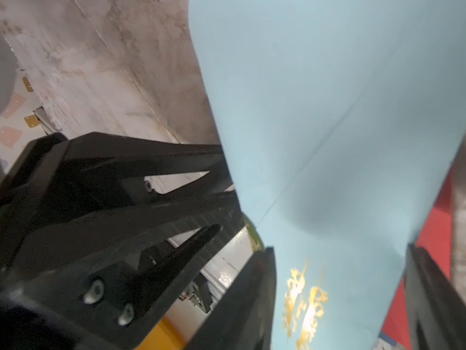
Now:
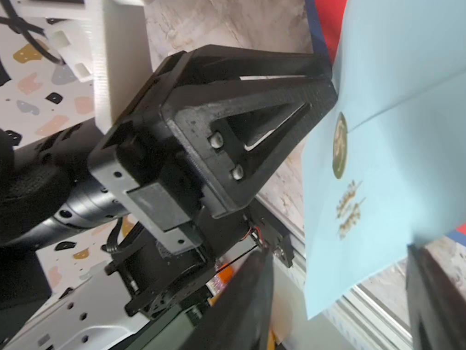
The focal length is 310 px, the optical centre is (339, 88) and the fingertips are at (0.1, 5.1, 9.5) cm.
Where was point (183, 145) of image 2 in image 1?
[39, 313]
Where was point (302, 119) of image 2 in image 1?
[212, 240]
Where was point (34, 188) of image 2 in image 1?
out of view
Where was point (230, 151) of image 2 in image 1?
[113, 296]
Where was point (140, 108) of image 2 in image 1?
out of view
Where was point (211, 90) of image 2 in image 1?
[85, 233]
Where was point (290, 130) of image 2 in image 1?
[198, 249]
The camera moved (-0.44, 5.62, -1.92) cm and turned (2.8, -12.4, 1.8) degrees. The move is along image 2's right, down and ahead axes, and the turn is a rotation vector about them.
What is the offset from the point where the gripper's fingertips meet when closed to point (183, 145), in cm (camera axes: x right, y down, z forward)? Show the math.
Same point in image 1: (39, 313)
Lens distortion: small
With the camera's turn undone = (39, 313) rotated by (-2.8, 12.4, -1.8) degrees = (147, 306)
Shift in y = 306 - 145 = 161 px
Pixels from centre = 306 - 88 = 218 px
Depth = (focal length * move down - pixels from centre * move ahead) / shift = (310 * 5.62 - 218 * (-1.92)) / 161 = (1742.2 - (-418.56)) / 161 = 2160.76 / 161 = 13.4 cm
Right of the camera ~ -6.8 cm
Down from the camera ~ 2.3 cm
From the fingertips = (right, down, depth) - fingertips = (-6.8, 2.3, 13.4) - (0.1, 5.1, 9.5) = (-6.9, -2.8, 3.9) cm
Between the fingers? no
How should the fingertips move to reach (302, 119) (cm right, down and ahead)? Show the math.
Same point in image 1: (212, 240)
Lens distortion: small
With the camera's turn undone = (212, 240) rotated by (-2.8, 12.4, -1.8) degrees = (288, 252)
Shift in y = 252 - 119 = 133 px
Pixels from centre = 252 - 88 = 164 px
Depth = (focal length * move down - pixels from centre * move ahead) / shift = (310 * 5.62 - 164 * (-1.92)) / 133 = (1742.2 - (-314.88)) / 133 = 2057.08 / 133 = 15.5 cm
Right of the camera ~ -1.8 cm
Down from the camera ~ 1.4 cm
From the fingertips = (right, down, depth) - fingertips = (-1.8, 1.4, 15.5) - (0.1, 5.1, 9.5) = (-1.9, -3.7, 6.0) cm
Between the fingers? no
